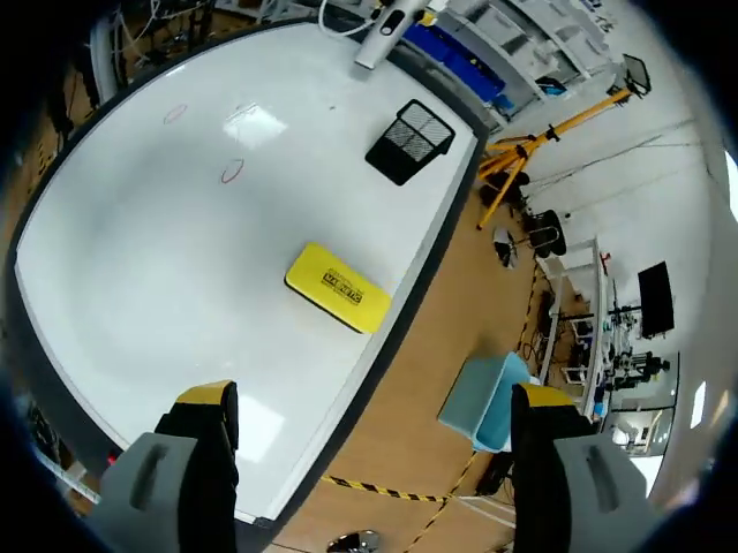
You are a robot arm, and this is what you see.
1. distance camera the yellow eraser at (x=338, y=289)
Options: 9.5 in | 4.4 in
9.5 in
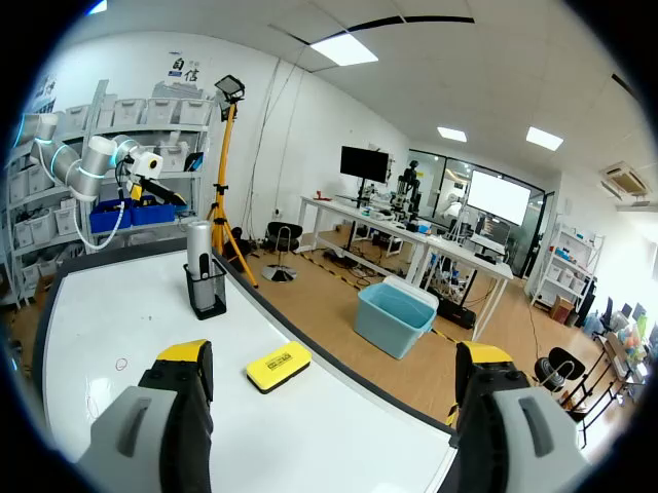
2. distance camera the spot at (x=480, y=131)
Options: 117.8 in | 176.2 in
117.8 in
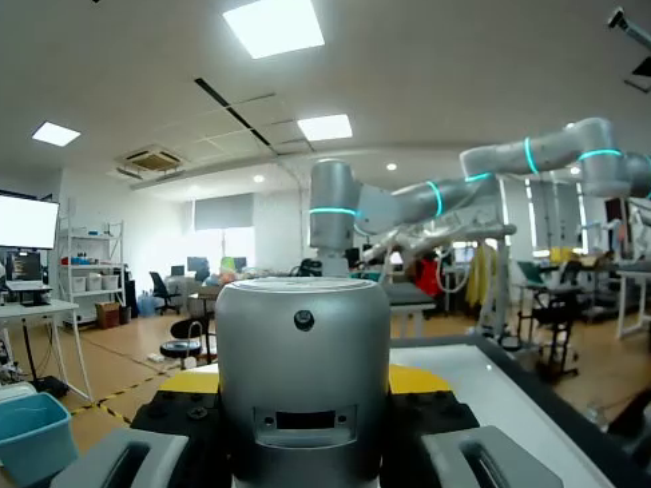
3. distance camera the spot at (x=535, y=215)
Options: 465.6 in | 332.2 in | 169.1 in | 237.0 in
169.1 in
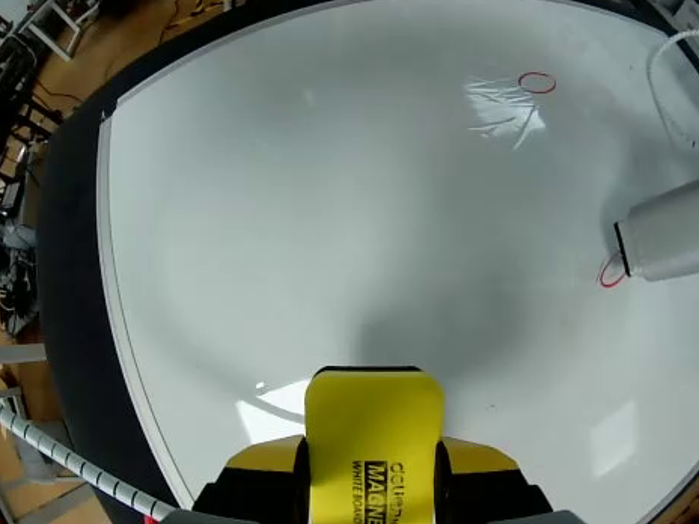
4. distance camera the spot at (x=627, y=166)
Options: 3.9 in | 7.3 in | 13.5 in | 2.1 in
7.3 in
